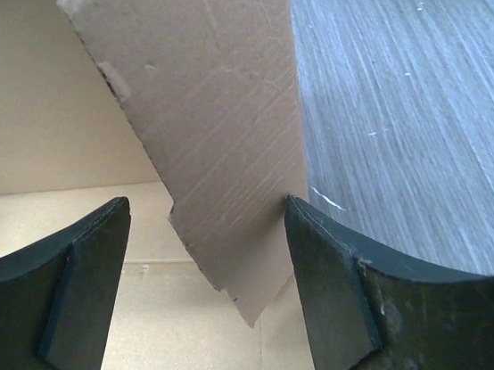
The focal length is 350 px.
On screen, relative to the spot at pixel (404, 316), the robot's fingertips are higher.
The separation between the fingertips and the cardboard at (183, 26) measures 85 millimetres.
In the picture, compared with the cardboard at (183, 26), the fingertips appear lower.
